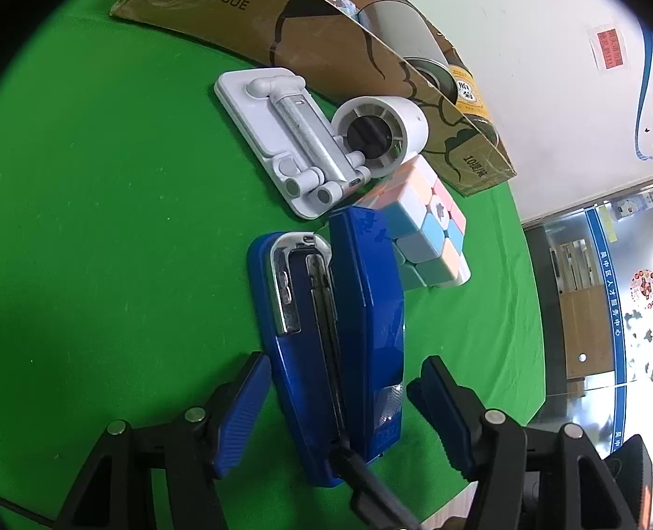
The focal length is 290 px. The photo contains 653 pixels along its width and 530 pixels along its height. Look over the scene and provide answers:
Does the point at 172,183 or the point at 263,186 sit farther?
the point at 263,186

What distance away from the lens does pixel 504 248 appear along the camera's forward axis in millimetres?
389

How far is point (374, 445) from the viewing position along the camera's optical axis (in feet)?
0.34

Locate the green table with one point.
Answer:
[87, 239]

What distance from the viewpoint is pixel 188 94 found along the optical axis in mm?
120

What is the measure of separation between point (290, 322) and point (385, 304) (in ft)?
0.12

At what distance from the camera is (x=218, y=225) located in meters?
0.12

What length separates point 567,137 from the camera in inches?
37.11

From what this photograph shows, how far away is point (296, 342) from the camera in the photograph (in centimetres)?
11.3

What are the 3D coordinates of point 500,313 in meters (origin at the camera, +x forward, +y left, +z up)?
(0.312, -0.219, -0.060)

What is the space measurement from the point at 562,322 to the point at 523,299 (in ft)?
5.68

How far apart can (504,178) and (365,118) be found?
21.0 centimetres

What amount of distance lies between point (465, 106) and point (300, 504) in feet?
0.95

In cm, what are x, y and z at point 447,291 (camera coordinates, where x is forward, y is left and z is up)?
(22.9, -10.3, -2.2)

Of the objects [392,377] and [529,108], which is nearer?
[392,377]

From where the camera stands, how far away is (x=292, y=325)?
0.11m

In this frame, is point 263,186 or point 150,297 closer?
point 150,297

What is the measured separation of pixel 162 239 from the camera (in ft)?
0.33
